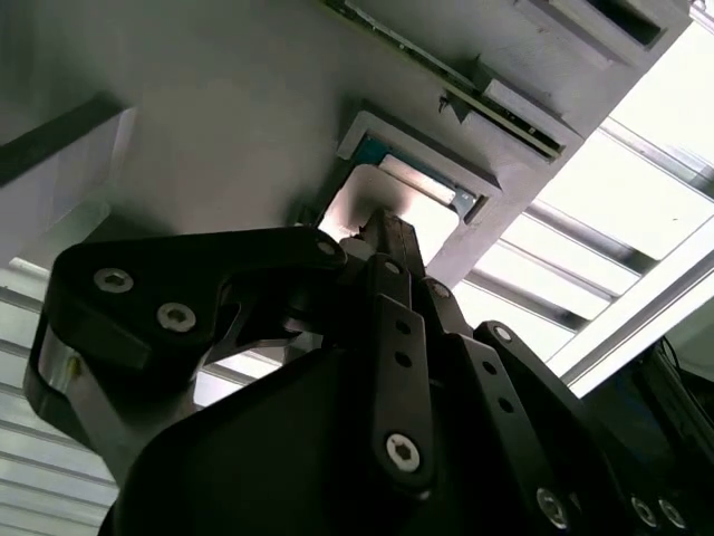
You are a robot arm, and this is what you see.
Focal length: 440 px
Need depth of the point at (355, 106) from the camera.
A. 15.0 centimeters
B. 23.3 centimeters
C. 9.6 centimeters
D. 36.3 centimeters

A. 15.0 centimeters

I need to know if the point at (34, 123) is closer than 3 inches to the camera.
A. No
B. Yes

A. No

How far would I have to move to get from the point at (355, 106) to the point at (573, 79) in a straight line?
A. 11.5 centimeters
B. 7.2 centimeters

B. 7.2 centimeters

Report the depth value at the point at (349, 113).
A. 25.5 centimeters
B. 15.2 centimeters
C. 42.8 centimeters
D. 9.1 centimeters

B. 15.2 centimeters

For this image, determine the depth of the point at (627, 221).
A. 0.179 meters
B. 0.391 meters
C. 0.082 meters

A. 0.179 meters

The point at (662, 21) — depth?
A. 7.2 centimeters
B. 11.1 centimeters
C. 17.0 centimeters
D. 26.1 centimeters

B. 11.1 centimeters

